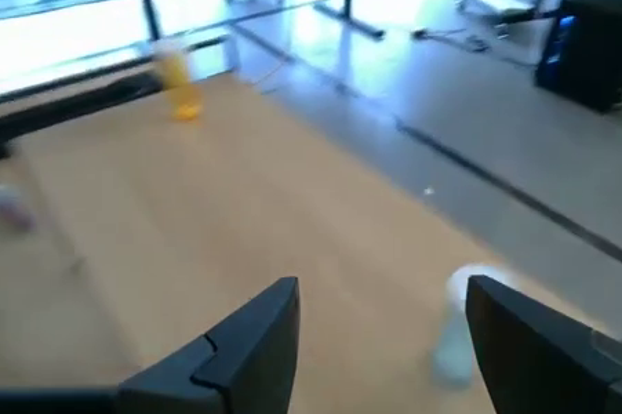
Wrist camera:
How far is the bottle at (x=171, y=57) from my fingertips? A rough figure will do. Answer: 30 centimetres
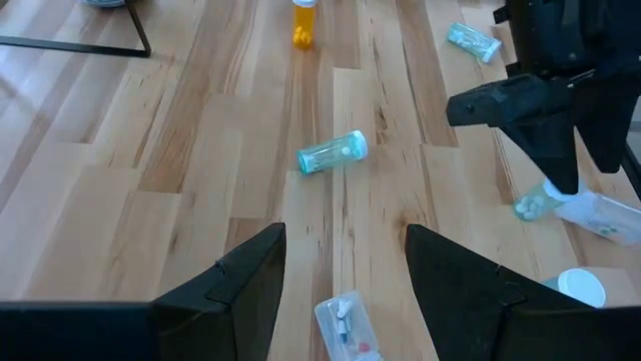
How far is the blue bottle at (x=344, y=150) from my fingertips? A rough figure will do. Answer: 20 centimetres
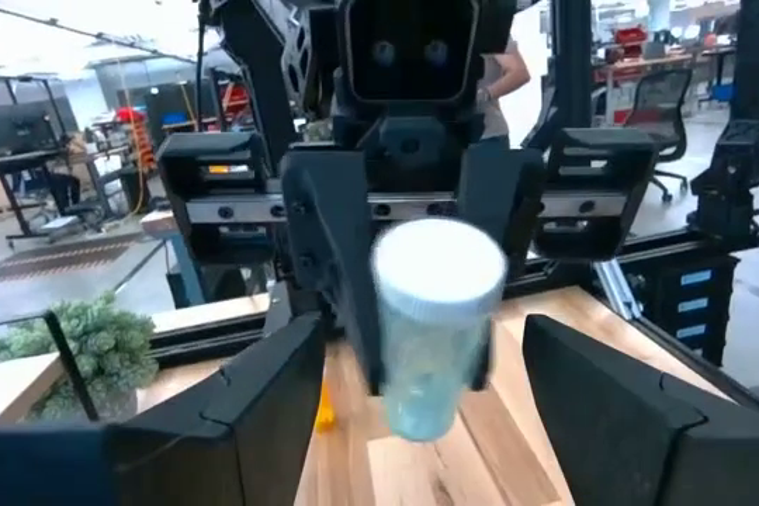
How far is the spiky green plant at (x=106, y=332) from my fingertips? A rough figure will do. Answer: 43 centimetres
